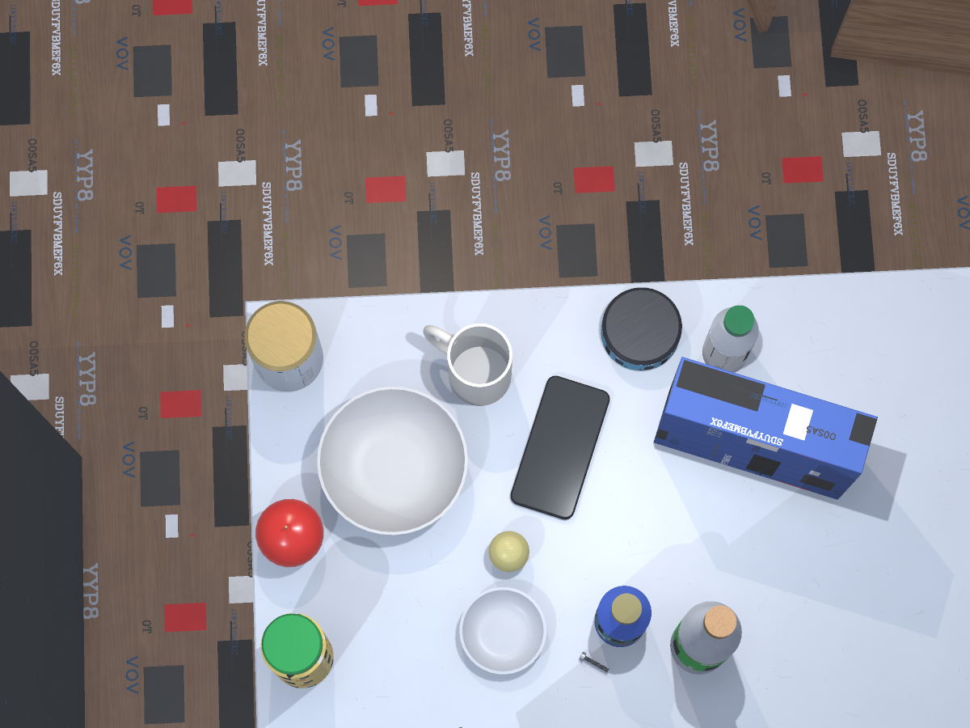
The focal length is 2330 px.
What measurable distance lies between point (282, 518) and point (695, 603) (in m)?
0.440

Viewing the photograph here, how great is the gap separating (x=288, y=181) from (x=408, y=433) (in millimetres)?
1089

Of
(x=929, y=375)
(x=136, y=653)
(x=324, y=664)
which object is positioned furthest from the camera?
(x=136, y=653)

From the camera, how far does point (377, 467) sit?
2464 millimetres

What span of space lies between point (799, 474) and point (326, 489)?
490 millimetres

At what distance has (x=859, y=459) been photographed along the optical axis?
2.304 m

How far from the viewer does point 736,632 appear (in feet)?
7.457

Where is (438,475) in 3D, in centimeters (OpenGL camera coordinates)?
(-4.9, -11.7, -245.7)

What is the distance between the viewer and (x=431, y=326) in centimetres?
242.2

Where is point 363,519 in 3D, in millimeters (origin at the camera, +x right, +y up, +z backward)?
(-127, -162, -2429)

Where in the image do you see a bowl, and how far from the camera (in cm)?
[503, 630], 242.6 cm

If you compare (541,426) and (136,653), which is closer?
(541,426)

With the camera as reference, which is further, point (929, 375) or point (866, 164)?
point (866, 164)

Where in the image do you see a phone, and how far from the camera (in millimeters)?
[560, 447], 2464 millimeters

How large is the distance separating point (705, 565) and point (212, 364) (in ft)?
3.876

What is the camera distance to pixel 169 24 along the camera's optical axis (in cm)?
353.7

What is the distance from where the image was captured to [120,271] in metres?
3.453

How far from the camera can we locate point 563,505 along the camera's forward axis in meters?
2.451

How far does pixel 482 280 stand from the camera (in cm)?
344.9
